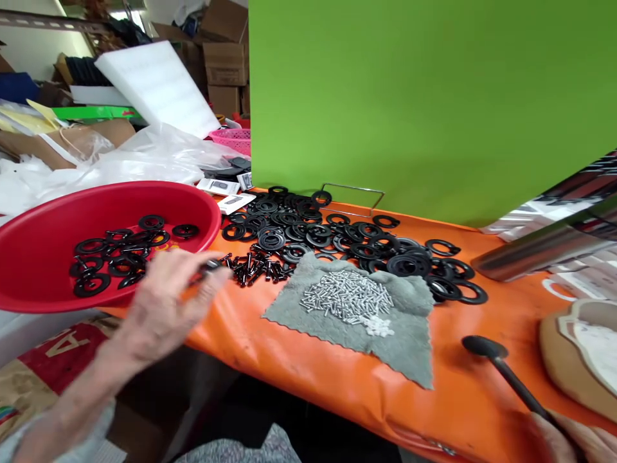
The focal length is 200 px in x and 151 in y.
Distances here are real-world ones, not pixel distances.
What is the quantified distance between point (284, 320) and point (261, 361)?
76 millimetres

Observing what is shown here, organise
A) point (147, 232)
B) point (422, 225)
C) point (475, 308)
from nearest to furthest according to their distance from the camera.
point (147, 232) < point (475, 308) < point (422, 225)

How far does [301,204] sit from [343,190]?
4.67 inches

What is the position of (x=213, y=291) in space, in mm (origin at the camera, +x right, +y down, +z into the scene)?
(-82, 69, 159)

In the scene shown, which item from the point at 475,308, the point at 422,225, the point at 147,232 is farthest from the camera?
the point at 422,225

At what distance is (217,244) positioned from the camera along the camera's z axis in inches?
16.72

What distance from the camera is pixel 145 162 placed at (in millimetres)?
432

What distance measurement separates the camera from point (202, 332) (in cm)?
27.6

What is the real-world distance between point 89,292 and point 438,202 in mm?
794

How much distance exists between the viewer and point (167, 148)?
1.455 ft

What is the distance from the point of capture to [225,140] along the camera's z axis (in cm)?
69.1

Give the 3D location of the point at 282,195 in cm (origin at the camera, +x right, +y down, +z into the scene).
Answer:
(-7.5, -13.3, 55.3)

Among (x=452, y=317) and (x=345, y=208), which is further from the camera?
(x=345, y=208)

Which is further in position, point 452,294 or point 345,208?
point 345,208

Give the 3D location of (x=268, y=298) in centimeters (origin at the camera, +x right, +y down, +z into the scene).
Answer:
(-7.2, 15.4, 34.6)

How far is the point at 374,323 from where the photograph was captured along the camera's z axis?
1.150 ft

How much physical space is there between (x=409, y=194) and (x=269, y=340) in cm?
54.4

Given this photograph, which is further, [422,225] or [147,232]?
[422,225]

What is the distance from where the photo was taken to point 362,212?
610 millimetres

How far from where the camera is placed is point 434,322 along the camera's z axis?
1.265 feet

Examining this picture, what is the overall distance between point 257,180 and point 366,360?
22.00 inches

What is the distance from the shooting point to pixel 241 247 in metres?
0.42

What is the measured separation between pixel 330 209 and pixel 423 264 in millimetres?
261
